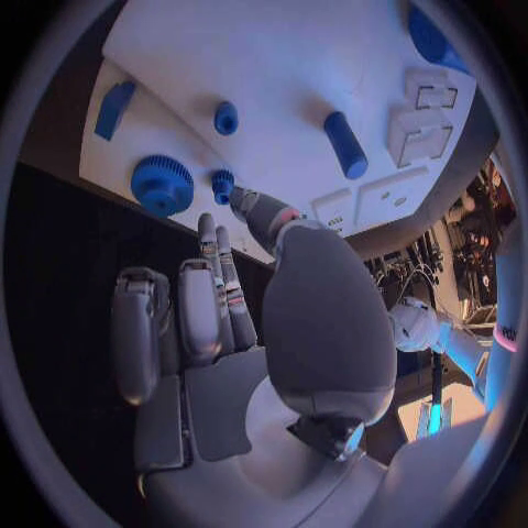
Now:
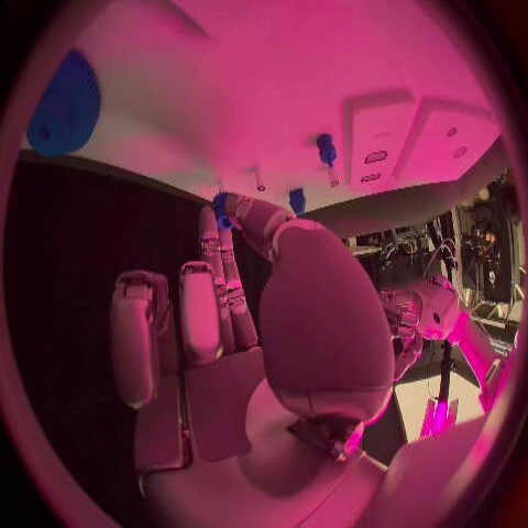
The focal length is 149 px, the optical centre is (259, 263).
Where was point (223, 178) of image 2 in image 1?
[244, 237]
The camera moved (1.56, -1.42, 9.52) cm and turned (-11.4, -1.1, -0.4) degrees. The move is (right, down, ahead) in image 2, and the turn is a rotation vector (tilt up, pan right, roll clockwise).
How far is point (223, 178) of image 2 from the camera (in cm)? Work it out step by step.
Same point in image 1: (244, 237)
Lens distortion: too large to triangulate
Estimated depth ≈ 13.9 cm
